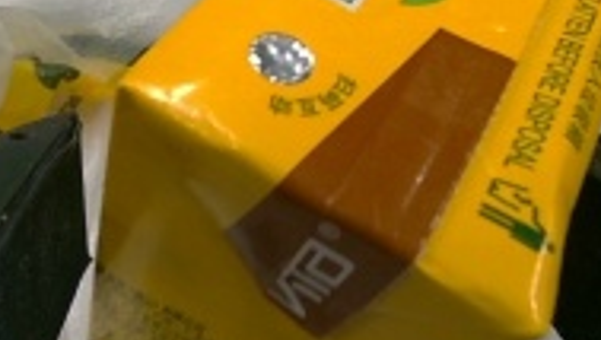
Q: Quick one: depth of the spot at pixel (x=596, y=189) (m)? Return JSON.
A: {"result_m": 0.084}
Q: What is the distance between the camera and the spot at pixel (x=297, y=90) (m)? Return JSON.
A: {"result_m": 0.062}
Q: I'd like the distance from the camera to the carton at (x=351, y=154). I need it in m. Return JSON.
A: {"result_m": 0.060}
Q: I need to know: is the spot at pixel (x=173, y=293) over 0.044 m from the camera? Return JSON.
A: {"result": true}
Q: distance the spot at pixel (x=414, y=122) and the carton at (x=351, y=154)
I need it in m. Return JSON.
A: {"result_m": 0.007}
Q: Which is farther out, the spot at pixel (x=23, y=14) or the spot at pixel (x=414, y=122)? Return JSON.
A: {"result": "spot at pixel (x=23, y=14)"}
